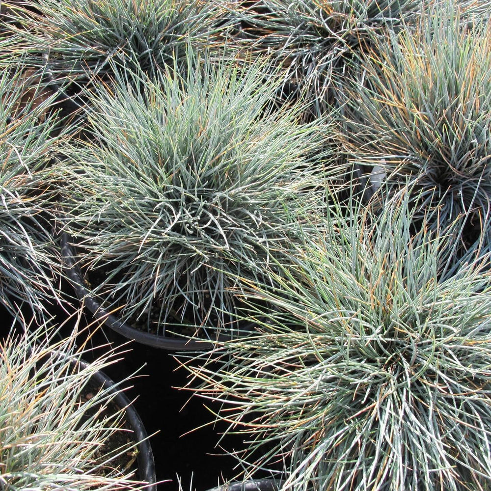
Query: What's farther from the viewpoint: the spot at pixel column 220, row 174 or the spot at pixel column 417, row 418?
Result: the spot at pixel column 220, row 174
Query: Give the depth of the spot at pixel column 191, row 419 relative to the camera. (Unit: millimeters) A rough figure will do.
Result: approximately 739 mm
Query: how far away is the ornamental grass clump at pixel column 188, row 190 from the camera in this shot
(Unit: millimeters) A rough figure will do.
Result: approximately 656 mm
Query: I want to know how far the spot at pixel column 417, row 418 is from the black plastic nursery pot at pixel column 113, row 319. (Unit: millimeters) A rough figure will do.
Result: approximately 276 mm
Query: distance camera the black plastic nursery pot at pixel column 113, row 319
(Unit: millimeters) A rough figure will do.
Result: approximately 676 mm
Query: Let me know the depth of the spot at pixel column 104, row 411. (Unit: millimeters) A rough figure will do.
Result: approximately 671 mm
